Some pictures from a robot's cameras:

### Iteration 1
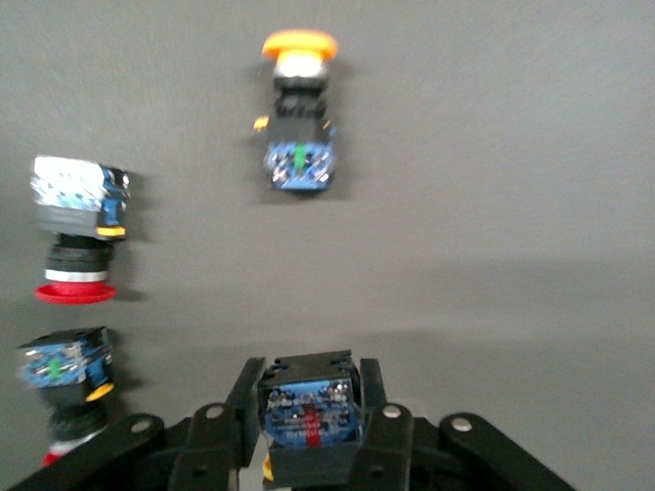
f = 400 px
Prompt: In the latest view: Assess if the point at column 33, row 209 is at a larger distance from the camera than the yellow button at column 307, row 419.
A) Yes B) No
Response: A


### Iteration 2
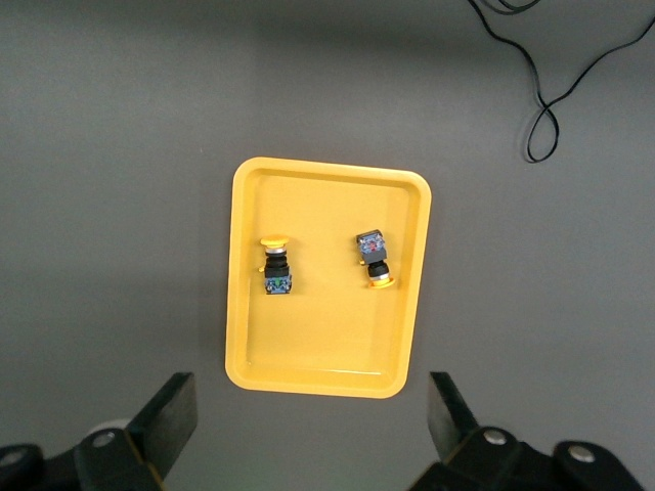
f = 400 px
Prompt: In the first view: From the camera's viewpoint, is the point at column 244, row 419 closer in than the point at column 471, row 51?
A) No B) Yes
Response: B

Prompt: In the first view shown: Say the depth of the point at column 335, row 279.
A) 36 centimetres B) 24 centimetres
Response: B

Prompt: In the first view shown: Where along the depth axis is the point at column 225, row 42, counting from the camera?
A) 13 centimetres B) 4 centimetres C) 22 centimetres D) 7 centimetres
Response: C

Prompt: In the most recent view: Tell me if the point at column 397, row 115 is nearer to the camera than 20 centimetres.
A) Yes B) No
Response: B

